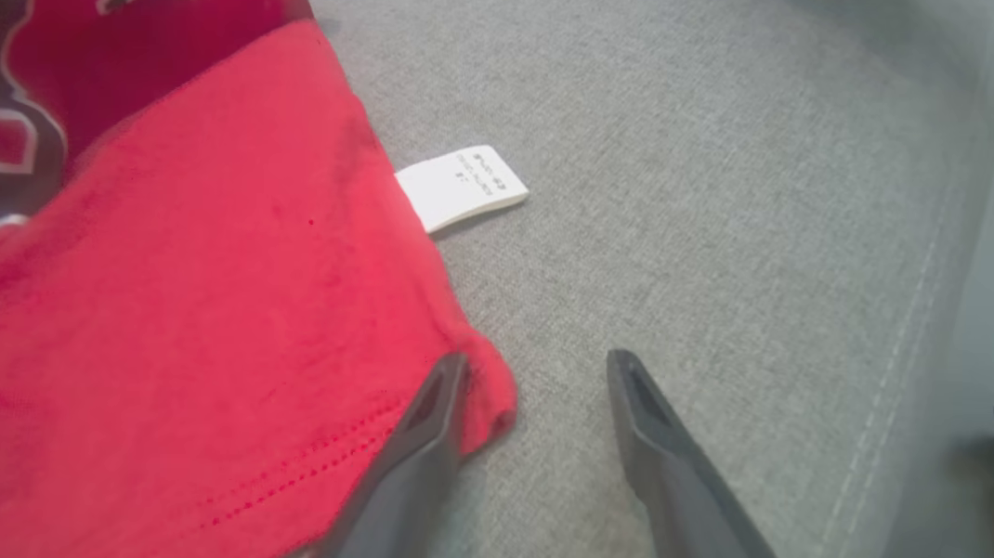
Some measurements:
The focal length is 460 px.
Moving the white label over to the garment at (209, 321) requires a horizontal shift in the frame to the left.
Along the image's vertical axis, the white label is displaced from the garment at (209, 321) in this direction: up.
